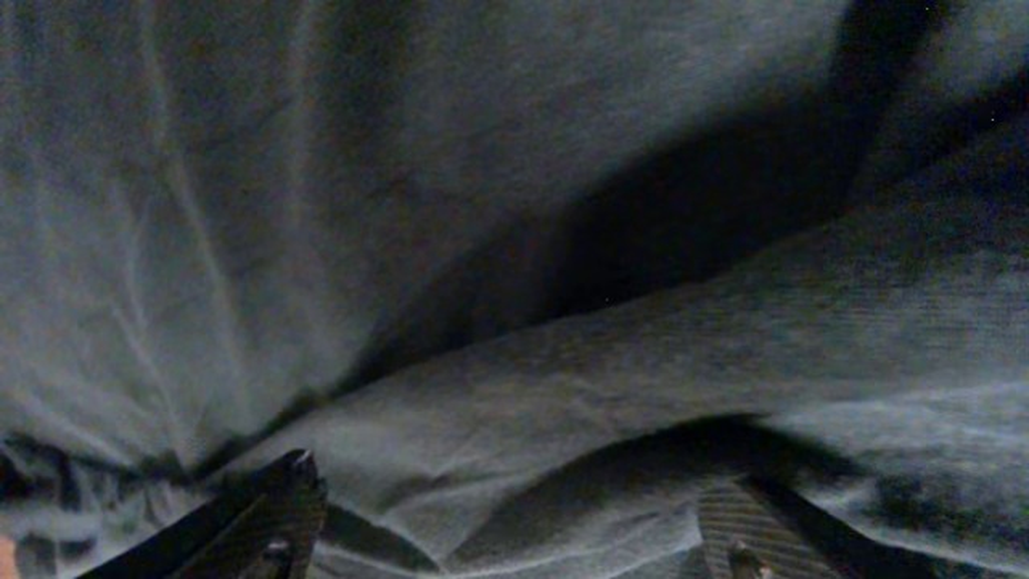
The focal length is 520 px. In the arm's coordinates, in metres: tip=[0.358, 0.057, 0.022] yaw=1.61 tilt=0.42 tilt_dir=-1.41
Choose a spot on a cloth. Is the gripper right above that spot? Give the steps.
Cloth: at (447, 242)
Going straight down, the gripper lands at: (536, 430)
Gap right in the picture ≈ -0.028 m
Gap up in the picture ≈ 0.031 m
Picture right, in the arm's axes = (cos(yaw), sin(yaw)) = (cos(1.61), sin(1.61)) = (-0.039, 0.999)
Picture up, in the arm's axes = (-sin(yaw), cos(yaw)) = (-0.999, -0.039)
Move = gap right × picture right + gap up × picture up = -0.028 × (-0.039, 0.999) + 0.031 × (-0.999, -0.039) = (-0.030, -0.029) m
New position = tip + move = (0.358, 0.057) + (-0.030, -0.029) = (0.328, 0.028) m
Distance to move = √((-0.030)² + (-0.029)²) = 0.042 m
Lined up (within 0.02 m)? 0.042 ≥ 0.02, so no
